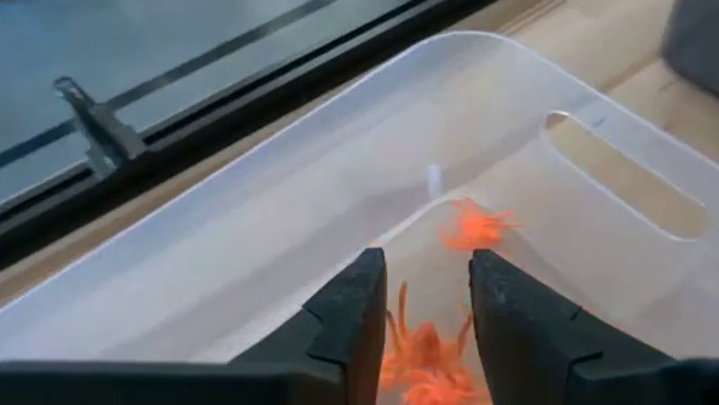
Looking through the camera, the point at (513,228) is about 201 mm away.
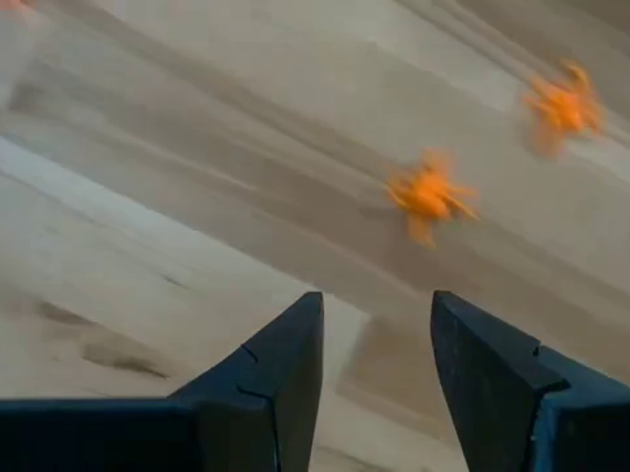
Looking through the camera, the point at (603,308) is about 158 mm away.
